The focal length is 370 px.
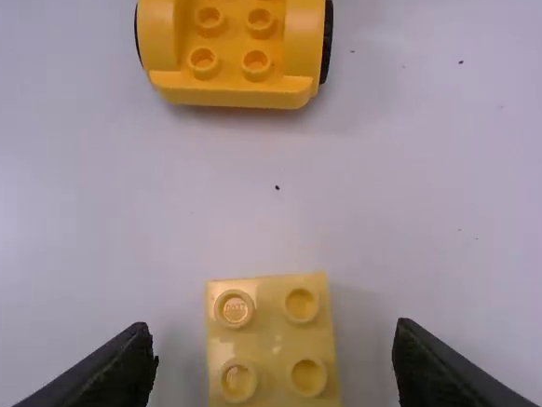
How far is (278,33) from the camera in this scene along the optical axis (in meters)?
0.115

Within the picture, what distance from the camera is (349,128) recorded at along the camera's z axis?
0.130 m

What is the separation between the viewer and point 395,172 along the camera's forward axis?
4.92 inches

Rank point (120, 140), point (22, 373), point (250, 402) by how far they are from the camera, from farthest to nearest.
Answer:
point (120, 140) > point (22, 373) > point (250, 402)

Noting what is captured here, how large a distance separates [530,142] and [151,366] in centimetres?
14.2

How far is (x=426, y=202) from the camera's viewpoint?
4.79 inches

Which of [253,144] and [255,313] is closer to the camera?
[255,313]

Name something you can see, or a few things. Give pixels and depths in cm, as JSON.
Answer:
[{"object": "loose brick", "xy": [271, 346], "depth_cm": 8.8}]

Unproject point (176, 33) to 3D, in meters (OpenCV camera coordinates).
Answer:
(-0.028, -0.051, 0.110)

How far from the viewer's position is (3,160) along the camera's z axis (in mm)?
130

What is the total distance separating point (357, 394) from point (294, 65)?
99 millimetres

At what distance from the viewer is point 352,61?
13.8 centimetres

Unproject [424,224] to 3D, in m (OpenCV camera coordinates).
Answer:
(0.050, 0.007, 0.119)

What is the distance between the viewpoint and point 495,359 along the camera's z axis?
0.107 metres

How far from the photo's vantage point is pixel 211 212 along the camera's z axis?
0.122 metres

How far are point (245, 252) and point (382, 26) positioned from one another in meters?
0.103

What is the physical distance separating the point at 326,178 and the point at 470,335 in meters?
0.066
